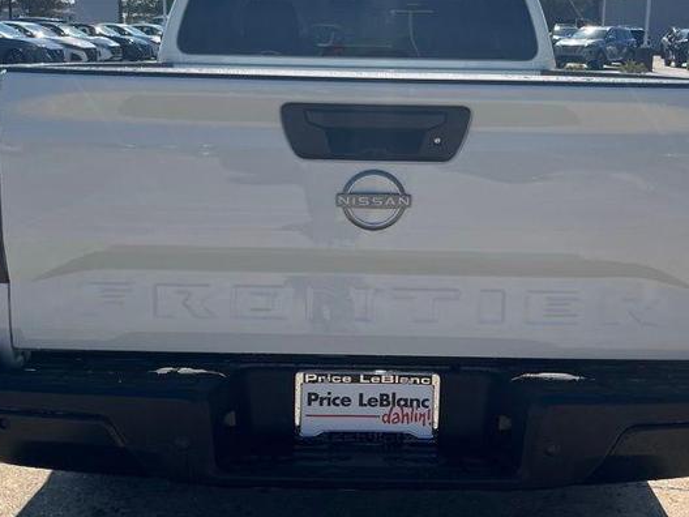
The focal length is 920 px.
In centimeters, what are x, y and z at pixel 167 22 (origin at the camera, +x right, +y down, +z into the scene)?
(-85, -113, 436)

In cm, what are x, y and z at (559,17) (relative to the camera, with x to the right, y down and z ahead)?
(1731, -1940, 7266)

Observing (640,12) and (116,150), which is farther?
(640,12)

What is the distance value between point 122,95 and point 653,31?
241 feet

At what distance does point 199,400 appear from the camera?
7.87 feet

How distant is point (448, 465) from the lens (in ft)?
8.30

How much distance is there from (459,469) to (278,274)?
0.72m

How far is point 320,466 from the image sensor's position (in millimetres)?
2494

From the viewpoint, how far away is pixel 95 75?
2365 mm

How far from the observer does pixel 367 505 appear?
3465 mm

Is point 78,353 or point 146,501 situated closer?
point 78,353

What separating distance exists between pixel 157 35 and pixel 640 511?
4058cm

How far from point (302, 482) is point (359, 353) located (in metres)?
0.37

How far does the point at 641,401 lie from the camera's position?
2.42 meters

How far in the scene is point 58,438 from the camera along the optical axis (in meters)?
2.50

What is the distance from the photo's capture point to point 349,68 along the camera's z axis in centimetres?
403

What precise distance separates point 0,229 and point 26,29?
30759 millimetres

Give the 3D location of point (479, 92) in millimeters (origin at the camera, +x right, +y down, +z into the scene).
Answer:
(351, -432, 2356)

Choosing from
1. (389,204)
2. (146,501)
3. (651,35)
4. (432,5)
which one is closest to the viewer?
(389,204)

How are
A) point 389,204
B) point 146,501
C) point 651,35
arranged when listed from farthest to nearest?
1. point 651,35
2. point 146,501
3. point 389,204

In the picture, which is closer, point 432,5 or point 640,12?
point 432,5

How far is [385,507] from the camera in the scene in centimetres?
346

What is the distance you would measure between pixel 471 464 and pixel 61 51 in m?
28.1
